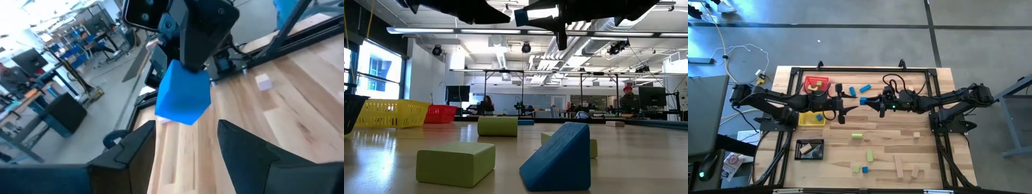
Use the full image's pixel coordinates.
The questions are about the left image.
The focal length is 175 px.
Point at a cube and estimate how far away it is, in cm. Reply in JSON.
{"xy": [182, 98], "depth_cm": 10.5}
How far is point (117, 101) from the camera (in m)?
3.427
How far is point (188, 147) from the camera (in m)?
0.437
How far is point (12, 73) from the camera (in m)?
3.341
